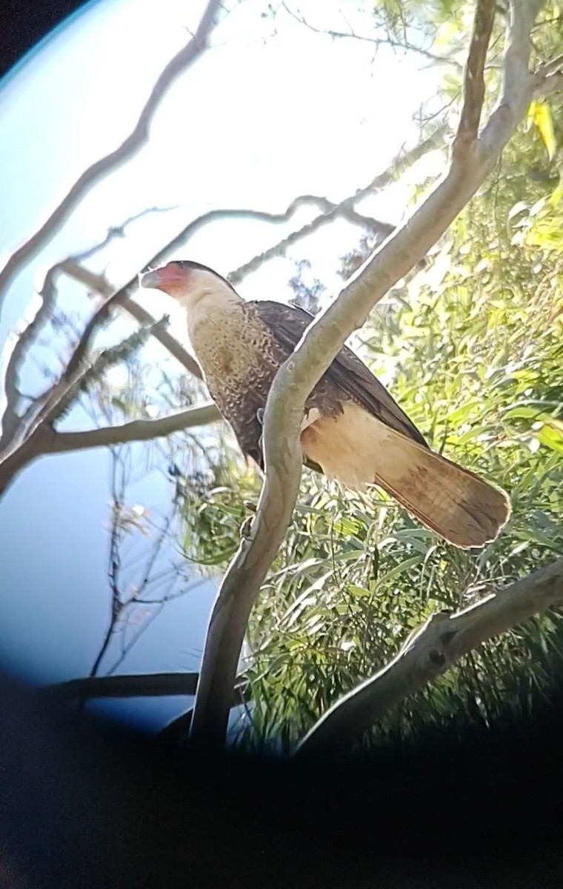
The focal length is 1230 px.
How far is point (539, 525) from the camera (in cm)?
148.3
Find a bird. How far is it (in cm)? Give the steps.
Location: (332, 406)
Edge pixels: (146, 272), (495, 537)
Size in the image = √((495 − 146)² + (537 − 272)²) = 438 px
Real size ≈ 54.0 cm
Depth = focal length × real size / size in the image = 1230 × 54.0 / 438 = 151.6 cm
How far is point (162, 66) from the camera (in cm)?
154.5
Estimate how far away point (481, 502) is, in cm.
148.5
